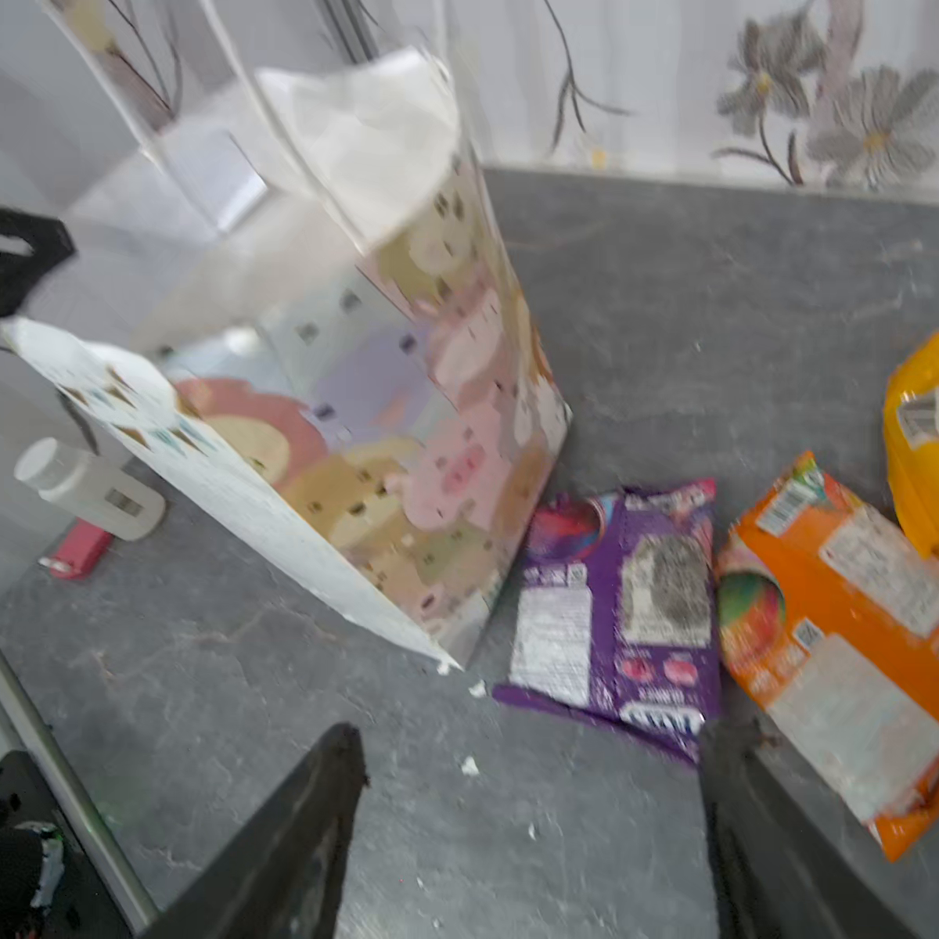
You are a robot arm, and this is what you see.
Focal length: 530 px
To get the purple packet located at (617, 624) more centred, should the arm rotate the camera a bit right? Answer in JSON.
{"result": "yes"}
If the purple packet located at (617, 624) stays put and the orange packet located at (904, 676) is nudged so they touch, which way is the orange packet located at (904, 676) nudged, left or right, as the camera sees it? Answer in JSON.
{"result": "left"}
